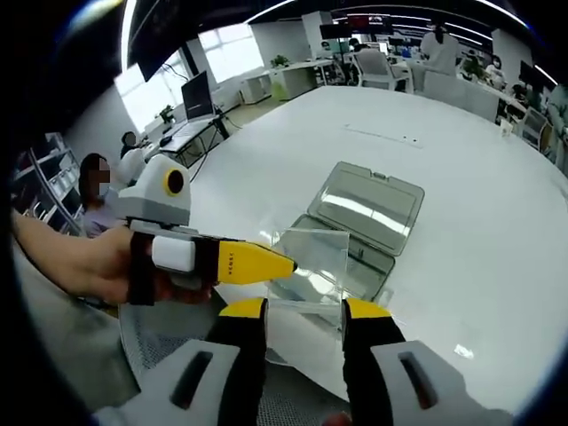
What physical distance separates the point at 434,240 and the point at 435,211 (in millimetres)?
68

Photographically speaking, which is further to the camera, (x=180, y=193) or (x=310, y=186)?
(x=310, y=186)

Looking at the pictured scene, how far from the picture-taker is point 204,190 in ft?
1.710

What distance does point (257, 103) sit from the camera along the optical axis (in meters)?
3.813

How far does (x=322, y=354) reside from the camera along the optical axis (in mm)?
201

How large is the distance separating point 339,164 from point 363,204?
0.091 meters

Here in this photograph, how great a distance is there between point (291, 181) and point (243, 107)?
446.4 cm

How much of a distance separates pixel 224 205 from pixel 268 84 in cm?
444.8

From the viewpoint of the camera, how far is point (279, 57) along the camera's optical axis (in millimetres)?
3102

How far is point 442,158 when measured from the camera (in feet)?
1.251

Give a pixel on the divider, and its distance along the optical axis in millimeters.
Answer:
[311, 256], 123 millimeters

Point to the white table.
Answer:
[470,152]

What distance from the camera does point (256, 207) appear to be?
1.359 feet

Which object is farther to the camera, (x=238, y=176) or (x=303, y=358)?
(x=238, y=176)

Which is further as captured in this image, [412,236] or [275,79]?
[275,79]

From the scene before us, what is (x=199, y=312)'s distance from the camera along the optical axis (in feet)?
0.802

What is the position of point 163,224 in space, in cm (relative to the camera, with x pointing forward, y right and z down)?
(13.9, -12.5, 0.7)

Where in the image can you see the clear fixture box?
[355,266]

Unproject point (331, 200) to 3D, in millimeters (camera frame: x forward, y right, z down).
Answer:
(313, 54, -27)

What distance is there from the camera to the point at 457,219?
268mm
